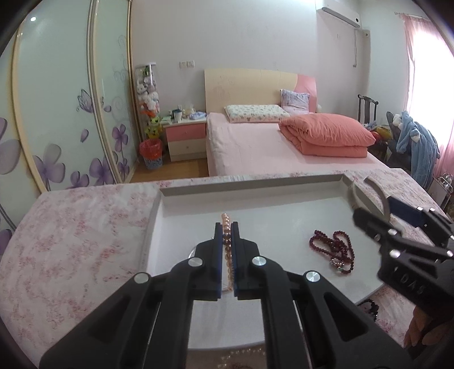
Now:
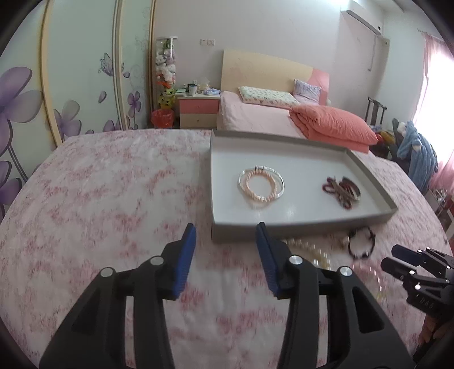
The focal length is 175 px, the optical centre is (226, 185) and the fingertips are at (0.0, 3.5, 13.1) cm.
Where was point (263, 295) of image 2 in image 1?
out of view
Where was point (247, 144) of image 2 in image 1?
[203, 199]
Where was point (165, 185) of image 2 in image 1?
[107, 269]
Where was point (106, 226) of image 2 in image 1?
[63, 310]
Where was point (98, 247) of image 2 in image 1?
[59, 329]
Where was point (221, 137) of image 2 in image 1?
[171, 196]
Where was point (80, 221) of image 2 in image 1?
[45, 300]
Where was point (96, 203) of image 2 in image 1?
[55, 283]
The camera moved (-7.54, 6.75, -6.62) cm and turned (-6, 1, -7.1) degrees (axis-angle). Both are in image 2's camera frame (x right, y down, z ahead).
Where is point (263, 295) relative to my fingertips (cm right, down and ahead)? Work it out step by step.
In image 1: out of view, so can't triangulate
Depth by eye ≈ 13.7 cm
Right of the camera ≈ 3.5 cm
Down from the camera ≈ 10.3 cm
From the fingertips = (right, down, depth) - fingertips = (3.5, 10.3, 13.7) - (0.0, 3.5, 13.1) = (3.5, 6.8, 0.6) cm
Would the fingertips close on that exact spot? no
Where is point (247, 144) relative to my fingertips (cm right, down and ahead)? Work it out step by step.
In image 1: (203, 199)
Lens distortion: small
Without the rotation = (203, 199) rotated by (6, -1, 7.1) degrees = (200, 178)
Disparity in x = 200 - 247 = -47 px
Pixels from centre = 200 - 226 = -26 px
Depth = (focal length · move right - pixels from centre · move ahead) / disparity = (175 · (-7.54) - (-26) · (-6.62)) / (-47) = (-1319.5 - 172.12) / (-47) = -1491.62 / (-47) = 31.7 cm
Right of the camera ≈ 3.8 cm
Down from the camera ≈ -7.6 cm
From the fingertips = (right, down, depth) - fingertips = (3.8, -7.6, 31.7) - (0.0, 3.5, 13.1) = (3.8, -11.1, 18.6) cm
Would the fingertips close on that exact spot? no
